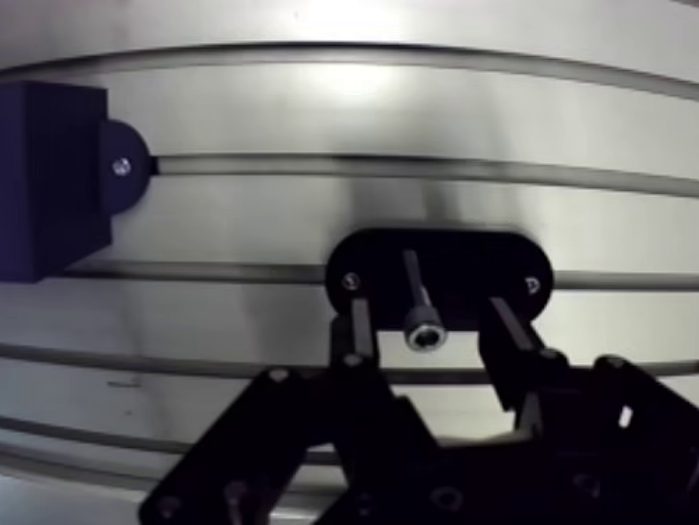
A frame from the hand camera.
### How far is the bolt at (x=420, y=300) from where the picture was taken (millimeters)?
202 millimeters

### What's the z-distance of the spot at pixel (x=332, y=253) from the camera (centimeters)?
23.3 centimeters

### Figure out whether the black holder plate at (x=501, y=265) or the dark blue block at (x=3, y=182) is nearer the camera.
the dark blue block

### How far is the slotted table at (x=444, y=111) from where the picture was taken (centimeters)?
22.5 centimeters

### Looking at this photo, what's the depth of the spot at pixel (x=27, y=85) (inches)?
6.2 inches

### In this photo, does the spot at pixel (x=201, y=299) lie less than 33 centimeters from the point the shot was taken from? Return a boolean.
true

